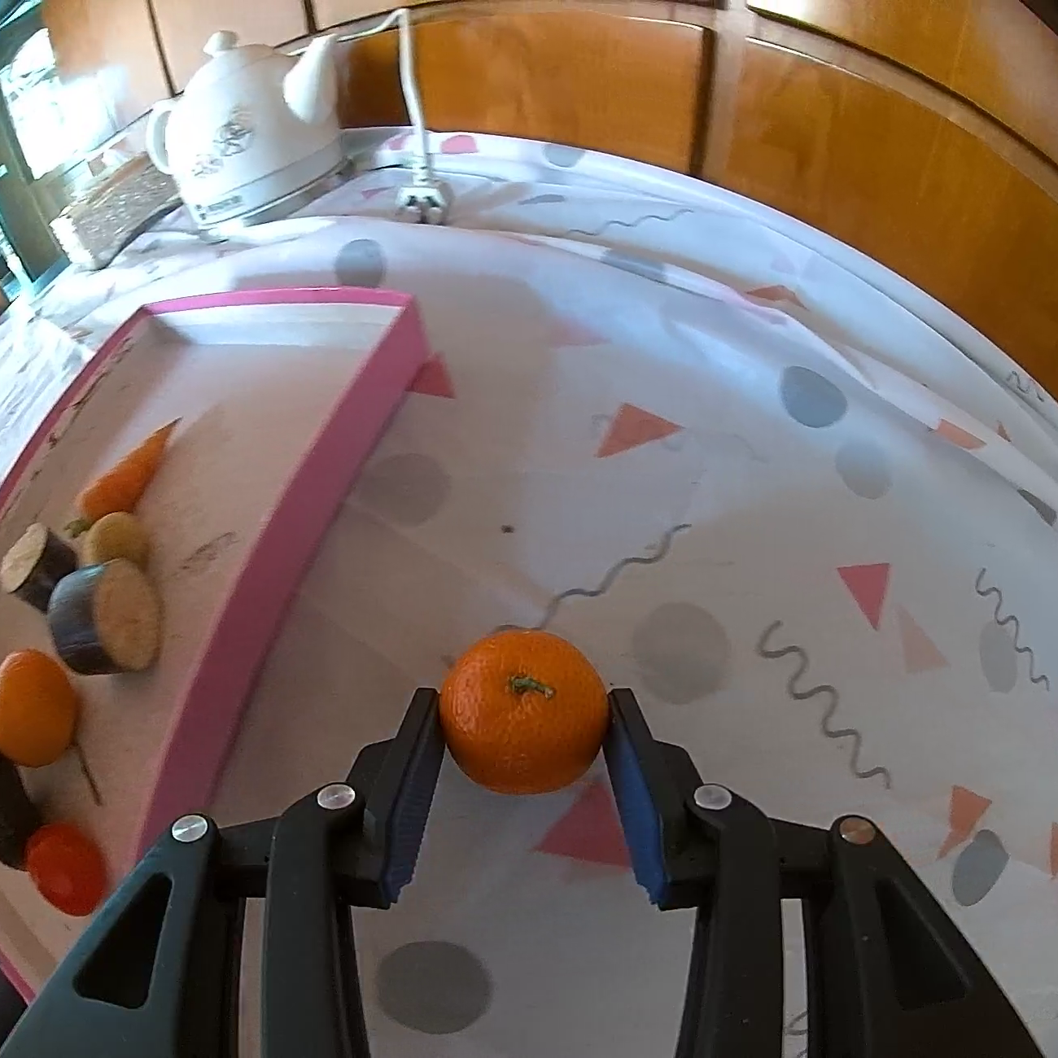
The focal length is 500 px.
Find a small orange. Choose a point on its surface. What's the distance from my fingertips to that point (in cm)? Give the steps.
Where the fingertips would meet: at (525, 704), depth ≈ 12.9 cm
Small orange: at (526, 714), depth ≈ 9.8 cm
Ahead = object depth − fingertip depth = 9.8 − 12.9 = -3.1 cm
Right of the fingertips ≈ 0.0 cm
Down from the fingertips ≈ -0.7 cm
Total distance = √(ahead² + right² + down²) = √((-3.1)² + 0.0² + (-0.7)²) = 3.2 cm
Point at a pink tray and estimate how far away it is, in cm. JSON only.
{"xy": [281, 387], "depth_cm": 18.2}
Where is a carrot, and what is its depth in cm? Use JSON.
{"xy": [115, 490], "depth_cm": 14.7}
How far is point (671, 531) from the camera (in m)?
0.156
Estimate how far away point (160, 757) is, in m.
0.091
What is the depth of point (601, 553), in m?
0.153
